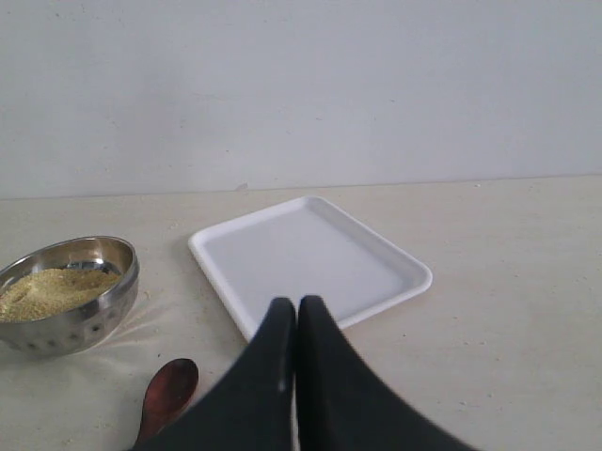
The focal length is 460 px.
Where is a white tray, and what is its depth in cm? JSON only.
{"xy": [297, 248], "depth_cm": 55.2}
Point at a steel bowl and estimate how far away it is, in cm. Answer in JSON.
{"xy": [76, 329], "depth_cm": 40.0}
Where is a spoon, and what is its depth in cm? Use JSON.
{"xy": [172, 387], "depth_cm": 37.6}
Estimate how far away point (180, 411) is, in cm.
35.8
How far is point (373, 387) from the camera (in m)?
0.077
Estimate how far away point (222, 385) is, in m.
0.076
